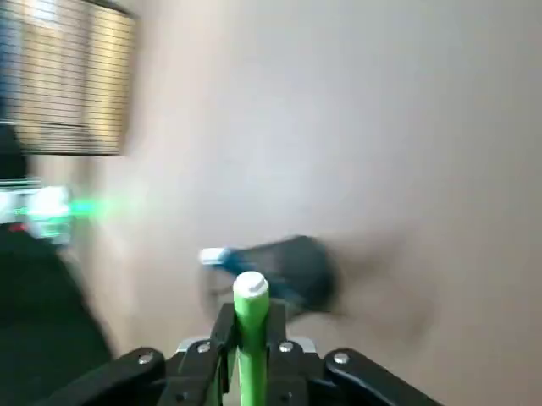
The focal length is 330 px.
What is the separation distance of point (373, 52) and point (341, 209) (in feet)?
0.470

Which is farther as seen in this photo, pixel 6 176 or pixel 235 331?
pixel 6 176

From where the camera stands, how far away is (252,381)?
0.143m

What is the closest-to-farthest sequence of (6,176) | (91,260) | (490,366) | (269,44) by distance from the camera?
(490,366)
(269,44)
(91,260)
(6,176)

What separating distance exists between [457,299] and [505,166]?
0.337ft

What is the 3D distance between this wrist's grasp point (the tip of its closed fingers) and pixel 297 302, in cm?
15.3

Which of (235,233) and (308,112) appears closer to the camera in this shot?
(308,112)

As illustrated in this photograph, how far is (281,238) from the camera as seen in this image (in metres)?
0.387

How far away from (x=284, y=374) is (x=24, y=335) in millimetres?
1090

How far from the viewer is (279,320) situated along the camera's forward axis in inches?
5.15

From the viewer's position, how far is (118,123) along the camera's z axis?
75.8 centimetres

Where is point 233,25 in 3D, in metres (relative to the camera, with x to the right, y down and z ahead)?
(-0.051, -0.234, 0.427)

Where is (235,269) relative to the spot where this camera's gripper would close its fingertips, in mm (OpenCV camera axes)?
(-24, 4, 140)

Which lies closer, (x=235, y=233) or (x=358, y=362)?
(x=358, y=362)

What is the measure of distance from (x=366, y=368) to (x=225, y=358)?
48 millimetres

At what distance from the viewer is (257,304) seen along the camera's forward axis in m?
0.132

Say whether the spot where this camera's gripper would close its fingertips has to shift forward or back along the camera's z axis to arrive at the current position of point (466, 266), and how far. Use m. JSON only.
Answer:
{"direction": "forward", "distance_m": 0.084}

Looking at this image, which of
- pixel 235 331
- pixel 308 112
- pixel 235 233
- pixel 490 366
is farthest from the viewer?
pixel 235 233

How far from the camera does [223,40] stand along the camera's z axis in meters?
0.445

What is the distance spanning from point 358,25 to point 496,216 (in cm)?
19.7

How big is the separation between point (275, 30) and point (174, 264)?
43.4cm

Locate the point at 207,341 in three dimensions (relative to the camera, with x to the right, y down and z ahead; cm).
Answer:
(-2.2, 4.7, 11.2)

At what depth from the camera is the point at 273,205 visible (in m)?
0.393

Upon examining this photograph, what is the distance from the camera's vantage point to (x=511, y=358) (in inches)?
8.75

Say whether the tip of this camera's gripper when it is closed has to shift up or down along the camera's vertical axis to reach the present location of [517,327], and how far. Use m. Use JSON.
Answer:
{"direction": "down", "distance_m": 0.028}

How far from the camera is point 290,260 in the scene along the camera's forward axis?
309 millimetres

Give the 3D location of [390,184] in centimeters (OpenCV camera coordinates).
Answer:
(10.1, -1.7, 27.9)
